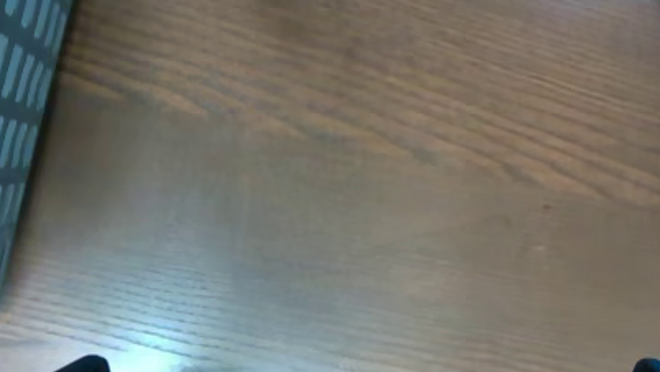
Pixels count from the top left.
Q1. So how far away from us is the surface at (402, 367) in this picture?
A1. 16.9 inches

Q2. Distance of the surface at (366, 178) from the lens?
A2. 16.7 inches

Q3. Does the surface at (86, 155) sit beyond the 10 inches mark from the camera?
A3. Yes

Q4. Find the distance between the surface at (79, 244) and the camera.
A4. 15.5 inches

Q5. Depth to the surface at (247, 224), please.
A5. 16.2 inches

